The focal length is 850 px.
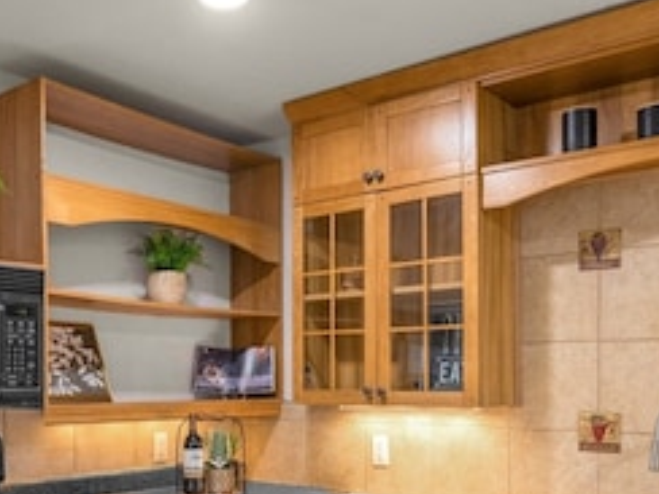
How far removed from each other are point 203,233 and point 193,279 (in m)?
0.26

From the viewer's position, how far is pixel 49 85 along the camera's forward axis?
113 inches

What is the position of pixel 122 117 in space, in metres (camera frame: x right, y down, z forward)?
(-0.77, -0.47, 3.18)

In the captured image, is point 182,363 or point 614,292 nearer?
point 614,292

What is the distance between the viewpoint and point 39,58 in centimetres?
294

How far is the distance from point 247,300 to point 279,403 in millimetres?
494

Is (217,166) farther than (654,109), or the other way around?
(217,166)

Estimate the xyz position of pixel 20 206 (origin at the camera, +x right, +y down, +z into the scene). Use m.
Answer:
(-1.06, -0.13, 2.86)

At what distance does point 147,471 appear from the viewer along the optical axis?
10.9 feet

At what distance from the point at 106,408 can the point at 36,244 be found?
0.63 m

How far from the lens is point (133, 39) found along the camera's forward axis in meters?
2.80

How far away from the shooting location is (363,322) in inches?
126

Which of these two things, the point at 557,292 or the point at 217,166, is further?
the point at 217,166

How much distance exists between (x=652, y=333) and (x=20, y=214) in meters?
2.14

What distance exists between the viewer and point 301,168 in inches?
135

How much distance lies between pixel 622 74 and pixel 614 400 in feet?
3.49

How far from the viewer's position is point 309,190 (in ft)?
11.1

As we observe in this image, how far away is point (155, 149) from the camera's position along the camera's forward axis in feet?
11.7

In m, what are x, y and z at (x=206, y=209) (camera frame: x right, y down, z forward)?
(-0.56, -0.16, 3.82)

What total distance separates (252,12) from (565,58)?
997 mm

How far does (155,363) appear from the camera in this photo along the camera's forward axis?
3.47 m
